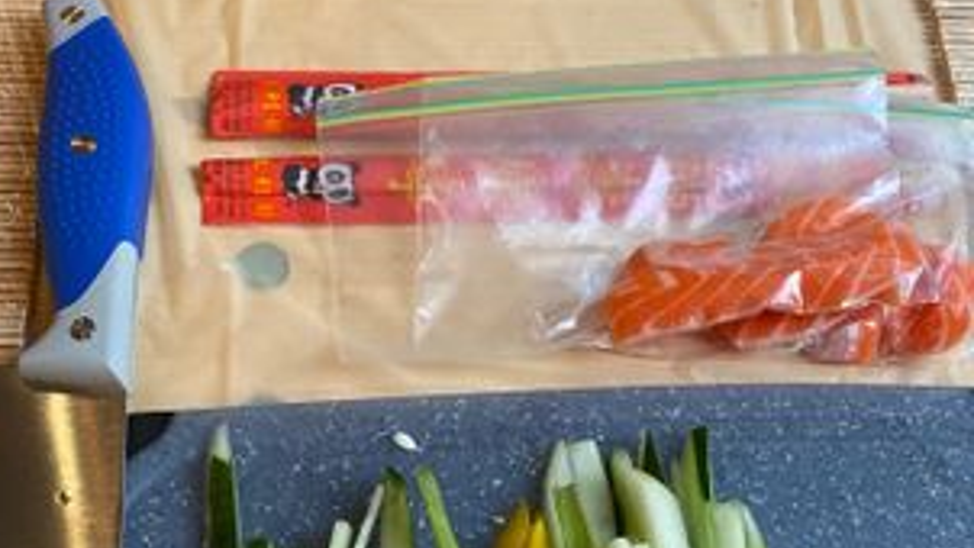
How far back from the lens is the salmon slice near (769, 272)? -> ~685 mm
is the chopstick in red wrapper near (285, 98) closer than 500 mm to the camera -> no
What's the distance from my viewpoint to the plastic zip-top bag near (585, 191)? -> ~719 mm
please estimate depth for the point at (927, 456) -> ~685 mm
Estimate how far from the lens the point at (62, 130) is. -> ~680 mm
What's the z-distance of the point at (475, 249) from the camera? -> ~713 mm
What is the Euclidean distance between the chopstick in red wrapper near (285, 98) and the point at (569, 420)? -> ~148 mm
